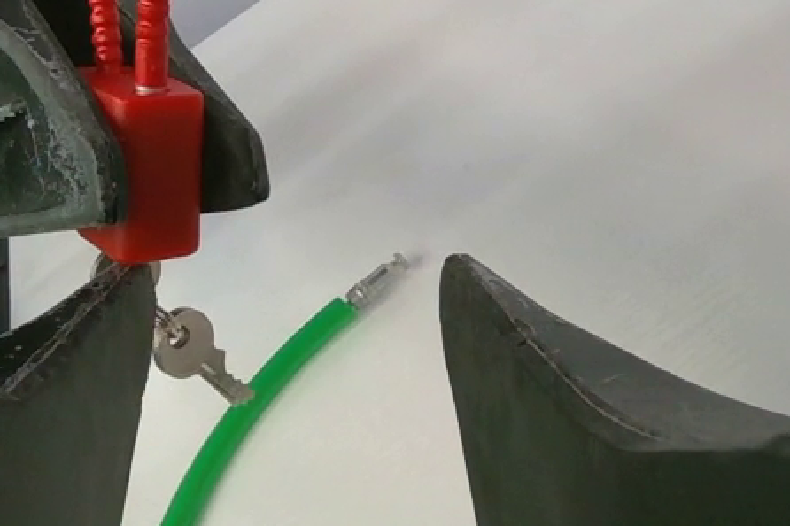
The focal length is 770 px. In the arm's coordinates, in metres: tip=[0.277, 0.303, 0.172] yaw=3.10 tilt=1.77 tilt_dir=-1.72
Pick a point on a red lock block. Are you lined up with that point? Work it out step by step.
Red lock block: pixel (151, 119)
Where the gripper would land if lowered straight down: (293, 270)
Error right in the picture ≈ -0.004 m
Error up in the picture ≈ 0.002 m
Picture right, in the arm's axes = (cos(yaw), sin(yaw)) = (cos(3.10), sin(3.10)) = (-0.999, 0.042)
Picture up, in the arm's axes = (-sin(yaw), cos(yaw)) = (-0.042, -0.999)
Move = error right * picture right + error up * picture up = -0.004 * (-0.999, 0.042) + 0.002 * (-0.042, -0.999) = (0.004, -0.002) m
New position = tip + move = (0.277, 0.303) + (0.004, -0.002) = (0.281, 0.301) m
Distance to move = sqrt(0.004^2 + (-0.002)^2) = 0.004 m
Lined up (within 0.02 m)? 0.004 < 0.02, so yes
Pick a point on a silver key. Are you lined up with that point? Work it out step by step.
Silver key: pixel (188, 355)
Where the gripper would land if lowered straight down: (293, 270)
Error right in the picture ≈ -0.029 m
Error up in the picture ≈ -0.003 m
Picture right, in the arm's axes = (cos(yaw), sin(yaw)) = (cos(3.10), sin(3.10)) = (-0.999, 0.042)
Picture up, in the arm's axes = (-sin(yaw), cos(yaw)) = (-0.042, -0.999)
Move = error right * picture right + error up * picture up = -0.029 * (-0.999, 0.042) + (-0.003) * (-0.042, -0.999) = (0.029, 0.002) m
New position = tip + move = (0.277, 0.303) + (0.029, 0.002) = (0.306, 0.305) m
Distance to move = sqrt(0.029^2 + 0.002^2) = 0.029 m
Lined up (within 0.02 m)? 0.029 >= 0.02, so no
